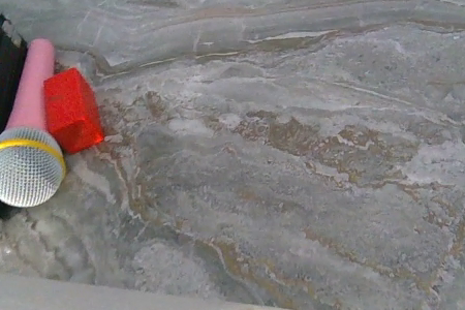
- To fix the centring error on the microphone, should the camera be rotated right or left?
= left
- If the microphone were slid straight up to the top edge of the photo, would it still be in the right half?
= no
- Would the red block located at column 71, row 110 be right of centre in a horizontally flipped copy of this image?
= yes
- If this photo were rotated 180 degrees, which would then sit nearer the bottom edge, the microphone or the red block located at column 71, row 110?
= the red block
